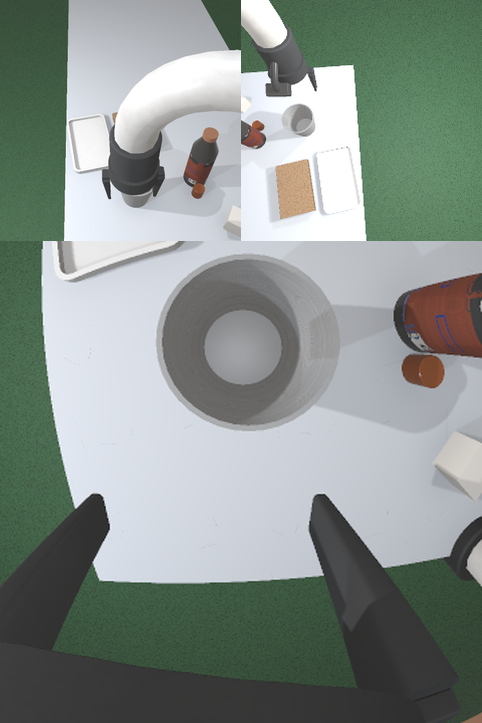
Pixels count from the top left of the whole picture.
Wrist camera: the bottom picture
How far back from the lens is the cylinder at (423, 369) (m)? About 0.19 m.
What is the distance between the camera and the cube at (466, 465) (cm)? About 21 cm.
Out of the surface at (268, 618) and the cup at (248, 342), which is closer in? The cup at (248, 342).
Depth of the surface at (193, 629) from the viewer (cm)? About 119 cm.
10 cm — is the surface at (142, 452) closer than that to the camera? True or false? False.
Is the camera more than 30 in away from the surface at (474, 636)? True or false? True.
